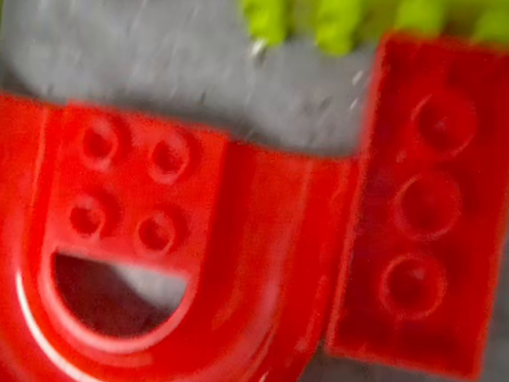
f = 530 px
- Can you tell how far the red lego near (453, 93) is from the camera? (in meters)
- 0.109 meters
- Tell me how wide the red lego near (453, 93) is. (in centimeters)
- 3.1 centimeters
